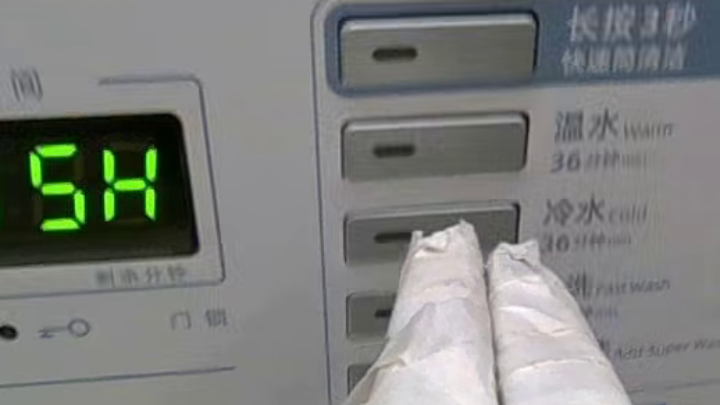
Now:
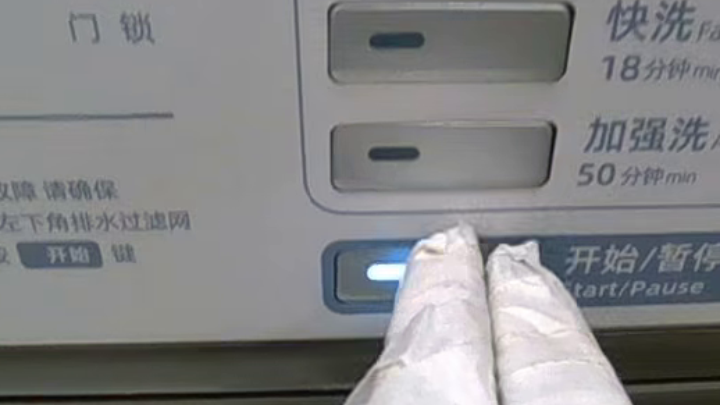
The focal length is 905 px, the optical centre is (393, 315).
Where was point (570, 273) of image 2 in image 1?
out of view
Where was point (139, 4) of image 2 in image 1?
[219, 304]
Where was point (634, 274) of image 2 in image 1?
out of view
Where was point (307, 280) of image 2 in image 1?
out of view
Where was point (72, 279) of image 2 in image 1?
out of view
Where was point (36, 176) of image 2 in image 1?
out of view
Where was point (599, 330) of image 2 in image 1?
out of view
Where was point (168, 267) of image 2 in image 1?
out of view
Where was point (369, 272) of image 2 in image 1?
out of view
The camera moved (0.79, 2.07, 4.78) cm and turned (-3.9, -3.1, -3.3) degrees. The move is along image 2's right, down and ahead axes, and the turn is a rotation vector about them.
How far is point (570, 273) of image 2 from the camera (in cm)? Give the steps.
Same point in image 1: out of view, so can't triangulate
Depth by eye ≈ 13.0 cm
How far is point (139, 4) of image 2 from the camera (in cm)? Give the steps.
Same point in image 1: (219, 304)
Lens distortion: small
Corrected for the turn = (219, 304) rotated by (3.9, 3.1, 3.3) degrees = (271, 234)
Disparity in y = 234 − 4 = 230 px
Pixels from centre = 234 − 315 = -81 px
Depth = (focal length × move down − pixels from centre × move ahead) ÷ disparity = (905 × 2.07 − (-81) × 4.78) ÷ 230 = (1873.35 − (-387.18)) ÷ 230 = 2260.53 ÷ 230 = 9.8 cm
